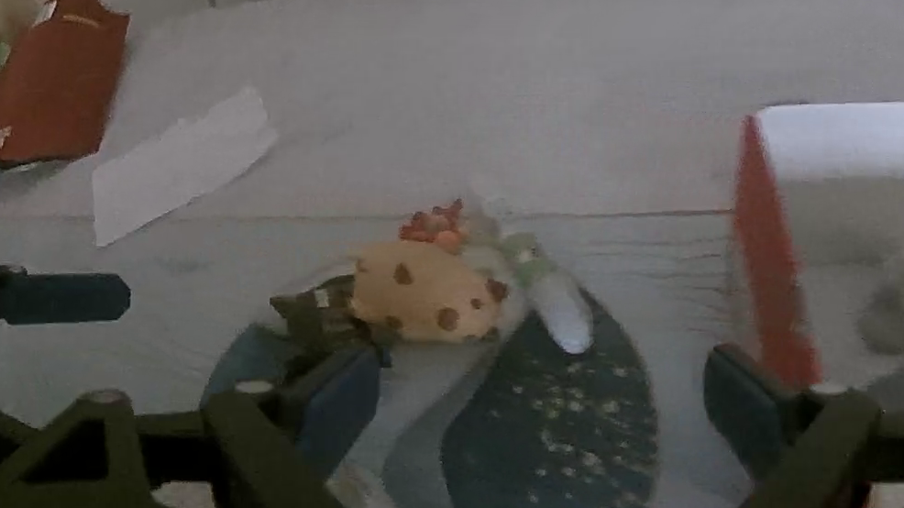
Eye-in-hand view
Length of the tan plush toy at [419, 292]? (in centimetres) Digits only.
7.3
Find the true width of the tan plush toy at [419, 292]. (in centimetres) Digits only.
4.7
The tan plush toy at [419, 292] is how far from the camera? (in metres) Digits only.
0.321
